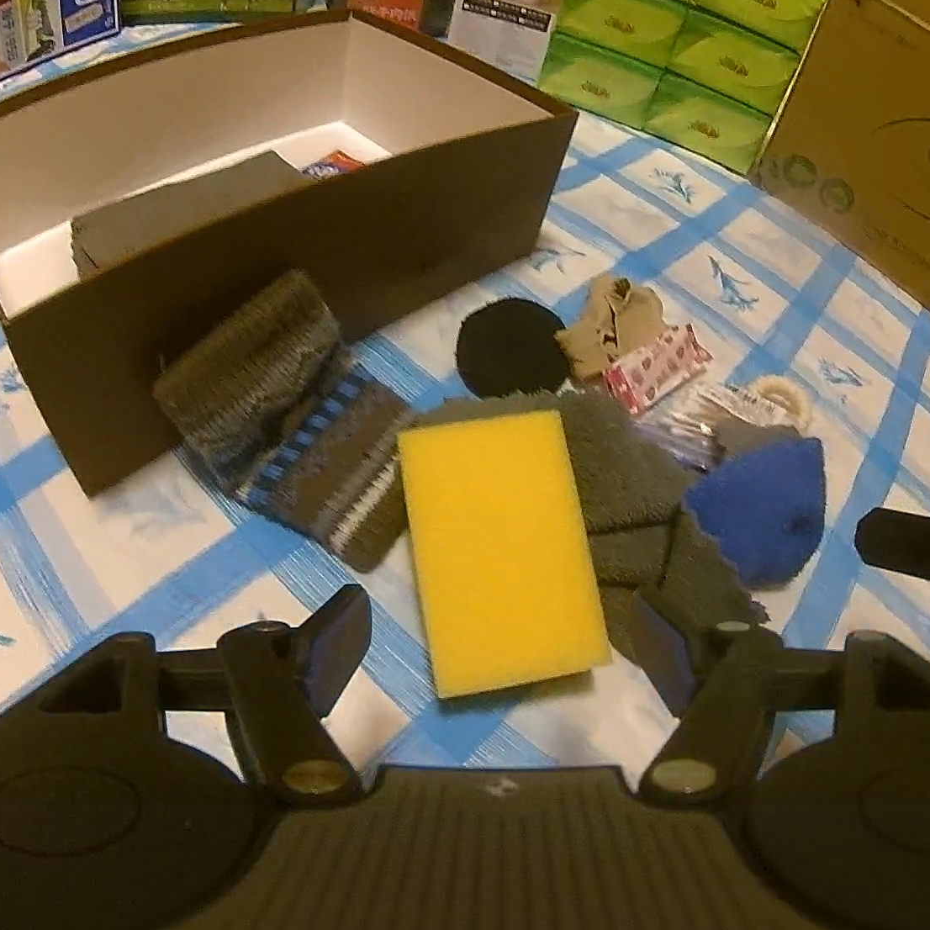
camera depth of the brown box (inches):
10.9
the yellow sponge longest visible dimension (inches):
4.3
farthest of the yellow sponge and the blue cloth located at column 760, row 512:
blue cloth
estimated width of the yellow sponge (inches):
2.7
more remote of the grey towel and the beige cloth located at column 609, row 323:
beige cloth
